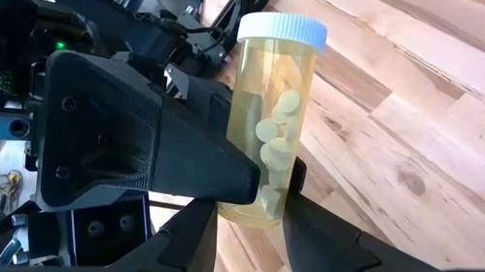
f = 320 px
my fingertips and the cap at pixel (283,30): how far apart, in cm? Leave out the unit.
6

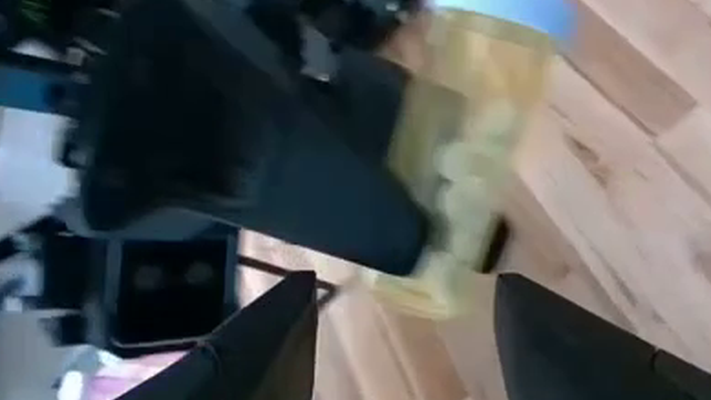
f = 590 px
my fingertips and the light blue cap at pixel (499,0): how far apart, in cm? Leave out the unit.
5

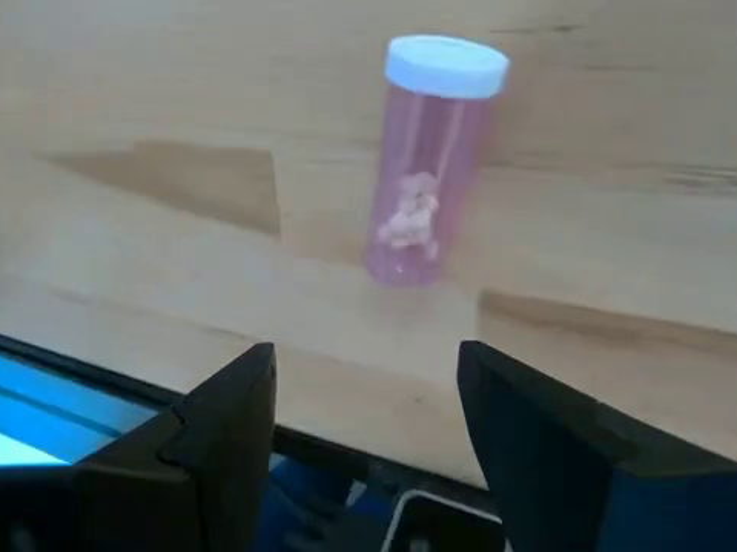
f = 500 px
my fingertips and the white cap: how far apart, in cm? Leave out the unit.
7

